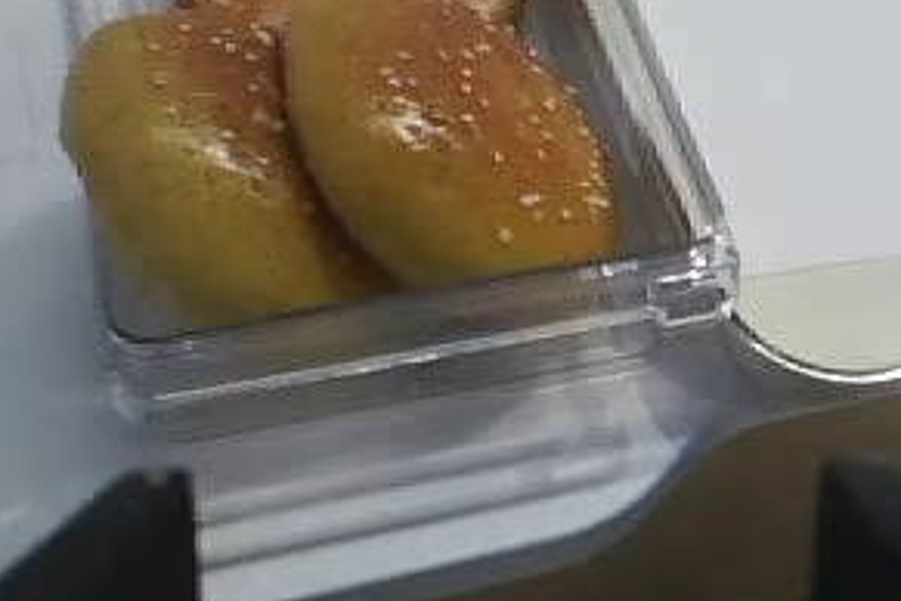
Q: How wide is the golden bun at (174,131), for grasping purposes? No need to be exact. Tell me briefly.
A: Roughly 4 centimetres.
